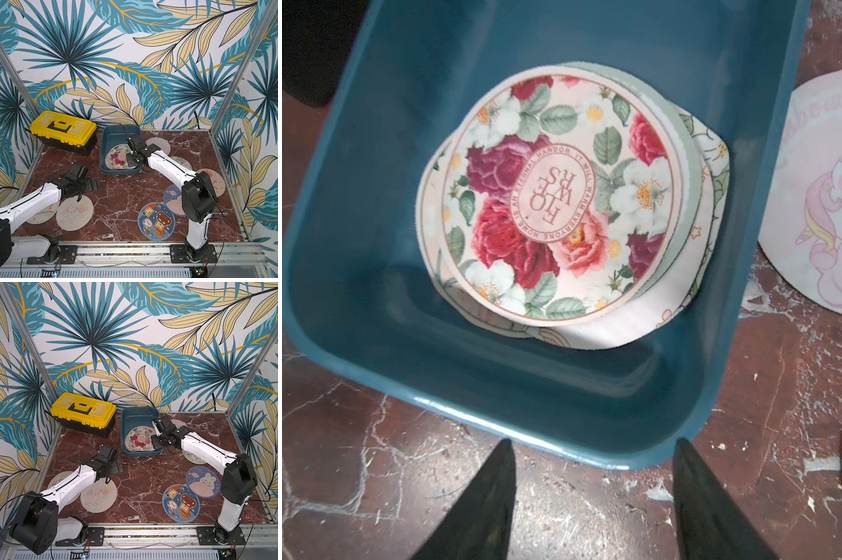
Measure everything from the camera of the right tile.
- If I wanted my jaws lined up with the storage box at pixel (343, 290), how far would I slide sideways?
- Left: 161 mm
- Compute the distance along the gripper's forward axis from the finger tips to the storage box at pixel (343, 290).
- 114 mm
